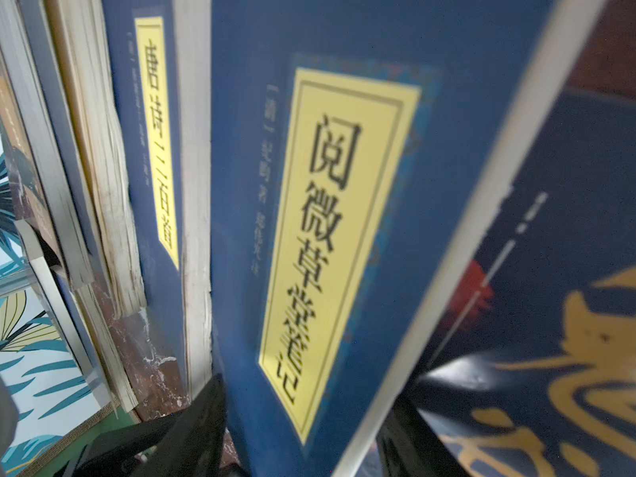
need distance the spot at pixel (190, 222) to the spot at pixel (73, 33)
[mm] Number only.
94
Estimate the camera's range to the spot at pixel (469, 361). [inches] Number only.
3.0
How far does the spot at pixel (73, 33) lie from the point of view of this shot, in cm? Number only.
10.6
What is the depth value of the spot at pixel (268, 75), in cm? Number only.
6.4
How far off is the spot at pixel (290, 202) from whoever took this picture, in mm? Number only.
70
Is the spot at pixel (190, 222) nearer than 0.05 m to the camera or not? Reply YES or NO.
NO.
